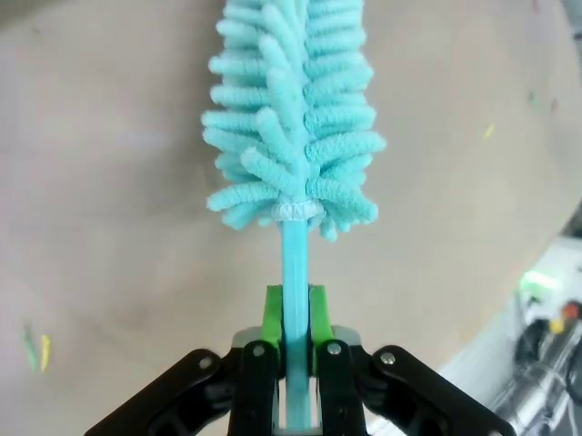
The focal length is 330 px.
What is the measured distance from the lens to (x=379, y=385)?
0.309 feet

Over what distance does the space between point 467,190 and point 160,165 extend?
0.292 metres

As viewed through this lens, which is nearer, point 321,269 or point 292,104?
point 292,104

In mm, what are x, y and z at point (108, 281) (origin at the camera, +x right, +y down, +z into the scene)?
(-119, 38, 190)

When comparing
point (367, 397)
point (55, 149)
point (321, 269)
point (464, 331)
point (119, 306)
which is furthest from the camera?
point (464, 331)

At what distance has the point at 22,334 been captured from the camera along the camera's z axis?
0.545ft

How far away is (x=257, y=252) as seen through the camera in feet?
0.751

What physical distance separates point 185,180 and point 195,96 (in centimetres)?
5.6

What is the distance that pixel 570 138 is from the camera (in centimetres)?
43.5

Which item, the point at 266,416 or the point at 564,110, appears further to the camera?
the point at 564,110

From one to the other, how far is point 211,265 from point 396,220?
0.523 ft

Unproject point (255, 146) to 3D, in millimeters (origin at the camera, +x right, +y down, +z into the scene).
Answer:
(-13, -27, 116)

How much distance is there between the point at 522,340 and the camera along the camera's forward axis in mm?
680

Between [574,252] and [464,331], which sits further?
[574,252]

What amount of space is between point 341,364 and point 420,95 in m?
0.260

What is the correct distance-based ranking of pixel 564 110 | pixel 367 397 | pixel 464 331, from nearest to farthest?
pixel 367 397
pixel 464 331
pixel 564 110

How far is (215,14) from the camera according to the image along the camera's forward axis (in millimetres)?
195

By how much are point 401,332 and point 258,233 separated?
17.6cm

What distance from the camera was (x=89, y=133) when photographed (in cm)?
17.5

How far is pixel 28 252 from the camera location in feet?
0.544

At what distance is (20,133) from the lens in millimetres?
155

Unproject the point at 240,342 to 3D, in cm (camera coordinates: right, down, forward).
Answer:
(-1.8, 4.4, 11.3)

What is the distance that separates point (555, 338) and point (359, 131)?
968mm
